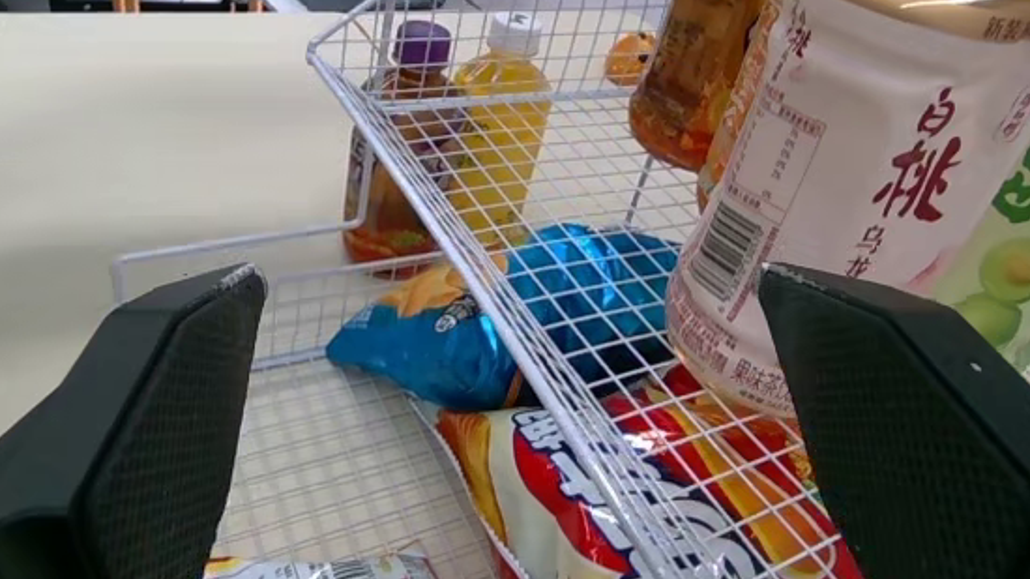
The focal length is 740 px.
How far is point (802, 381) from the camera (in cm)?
9.3
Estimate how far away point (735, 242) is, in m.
0.193
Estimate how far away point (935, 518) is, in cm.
6.8
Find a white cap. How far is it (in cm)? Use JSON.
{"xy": [517, 32], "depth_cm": 40.5}
